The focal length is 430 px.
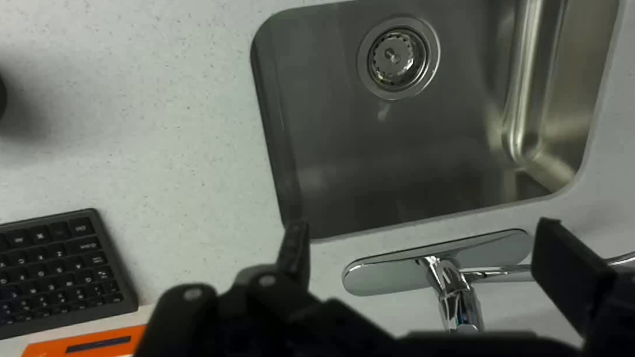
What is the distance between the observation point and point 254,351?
0.385 feet

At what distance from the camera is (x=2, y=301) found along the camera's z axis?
1.575 feet

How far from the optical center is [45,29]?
364 millimetres

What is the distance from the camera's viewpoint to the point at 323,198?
509 mm

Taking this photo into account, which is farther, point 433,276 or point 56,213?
point 433,276

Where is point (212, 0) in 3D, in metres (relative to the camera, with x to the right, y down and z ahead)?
(-0.089, -0.152, 0.369)

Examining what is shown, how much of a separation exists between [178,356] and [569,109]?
1.804 feet

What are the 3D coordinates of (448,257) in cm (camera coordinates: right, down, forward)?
(16.9, 10.2, 54.1)

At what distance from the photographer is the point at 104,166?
16.93 inches

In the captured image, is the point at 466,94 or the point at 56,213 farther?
the point at 466,94

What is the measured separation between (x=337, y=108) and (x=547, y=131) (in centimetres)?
28.3

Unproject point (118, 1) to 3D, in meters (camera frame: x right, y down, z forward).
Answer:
(-0.163, -0.146, 0.360)

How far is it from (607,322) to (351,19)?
0.414 m

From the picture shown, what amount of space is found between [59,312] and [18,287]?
51mm

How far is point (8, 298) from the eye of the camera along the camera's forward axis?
478 mm

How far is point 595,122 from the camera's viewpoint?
0.491 m

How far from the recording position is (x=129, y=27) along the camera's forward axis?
37.1 cm

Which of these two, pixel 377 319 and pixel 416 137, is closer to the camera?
pixel 416 137

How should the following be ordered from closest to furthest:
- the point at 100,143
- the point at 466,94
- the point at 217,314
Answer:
1. the point at 217,314
2. the point at 100,143
3. the point at 466,94

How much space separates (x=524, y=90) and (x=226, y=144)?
376 millimetres

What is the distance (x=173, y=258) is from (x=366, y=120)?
10.83 inches

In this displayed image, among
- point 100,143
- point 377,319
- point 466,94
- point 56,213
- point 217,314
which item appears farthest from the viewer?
point 377,319

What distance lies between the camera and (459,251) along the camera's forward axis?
54.0 centimetres
